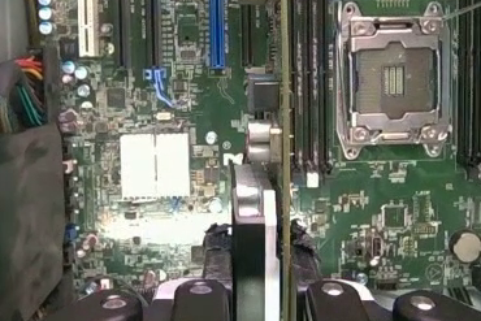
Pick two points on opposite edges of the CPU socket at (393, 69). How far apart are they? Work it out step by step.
True size ≈ 8.5 cm
Opposite edges: (393, 17), (393, 144)
Size in the image = 144 - 17 = 127 px
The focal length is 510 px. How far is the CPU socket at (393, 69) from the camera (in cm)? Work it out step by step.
Depth = focal length · true size / size in the image = 510 · 8.5 / 127 = 34.1 cm
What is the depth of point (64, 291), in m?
0.348
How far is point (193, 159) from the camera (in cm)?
34.9
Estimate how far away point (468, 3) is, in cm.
34.0
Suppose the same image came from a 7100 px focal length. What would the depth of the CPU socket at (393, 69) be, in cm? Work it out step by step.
Depth = focal length · true size / size in the image = 7100 · 8.5 / 127 = 475.2 cm
